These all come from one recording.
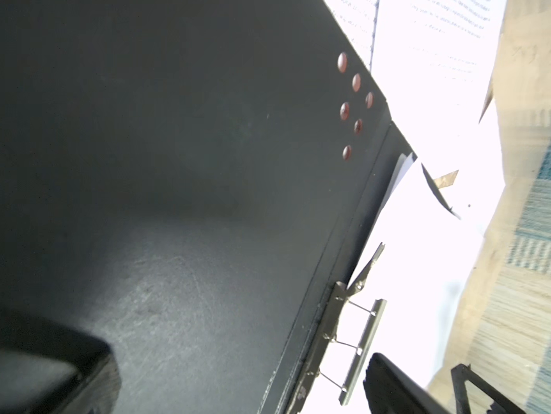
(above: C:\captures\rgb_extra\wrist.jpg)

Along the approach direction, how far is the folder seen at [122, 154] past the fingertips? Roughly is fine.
14 mm

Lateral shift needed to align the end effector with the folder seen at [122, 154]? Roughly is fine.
Left by 34 mm

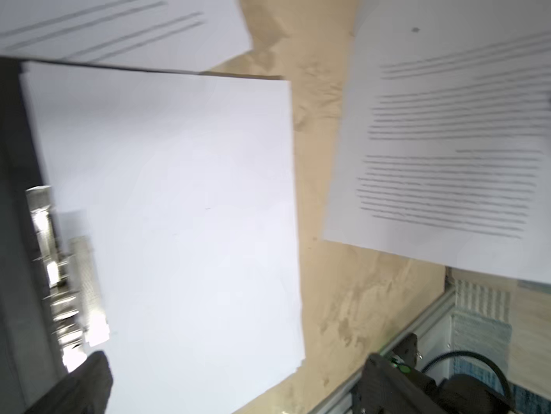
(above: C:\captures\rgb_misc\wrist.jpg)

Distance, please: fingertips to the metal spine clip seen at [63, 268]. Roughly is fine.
146 mm

